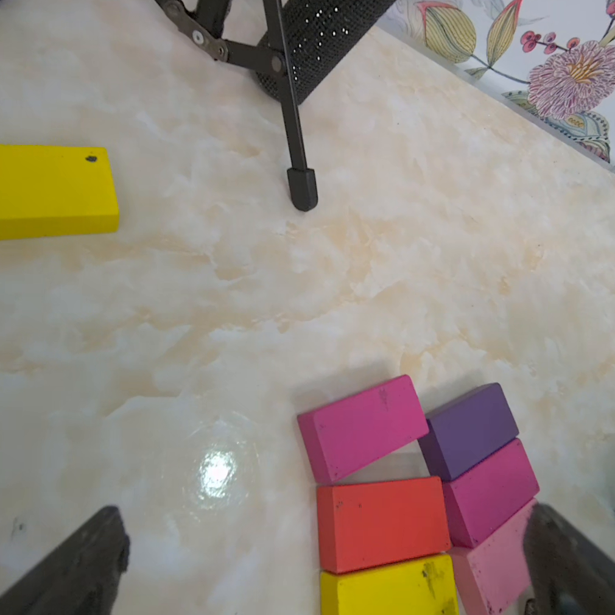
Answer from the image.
Report the horizontal and vertical correction that brings the gripper in line with the yellow brick at [388, 611]. No need to be exact. 2 centimeters to the right; 9 centimeters down
need to line the fingers up with the magenta at [361, 425], which way, left or right? Right
Ignoring left-right and up-down, how far ahead of the fingers along the tool axis is the yellow brick at [388, 611]? No need to be exact. 3 centimeters
The magenta at [361, 425] — how far ahead of the fingertips along the approach axis? No need to be exact. 8 centimeters
